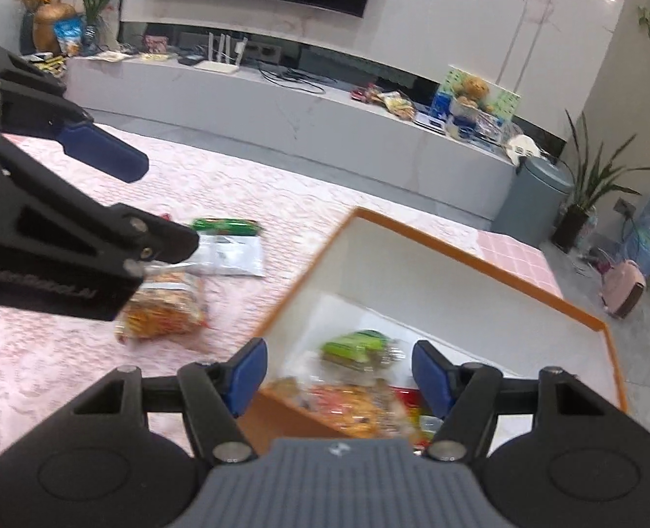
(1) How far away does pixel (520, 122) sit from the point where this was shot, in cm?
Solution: The camera is 154.1 centimetres from pixel (520, 122).
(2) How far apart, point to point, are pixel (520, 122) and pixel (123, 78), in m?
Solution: About 2.044 metres.
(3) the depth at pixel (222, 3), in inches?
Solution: The camera is 57.3 inches from pixel (222, 3).
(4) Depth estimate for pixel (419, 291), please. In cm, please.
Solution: It's about 35.8 centimetres away.
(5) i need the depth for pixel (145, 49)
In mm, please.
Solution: I'd estimate 1650 millimetres.
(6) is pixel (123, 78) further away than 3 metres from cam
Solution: no
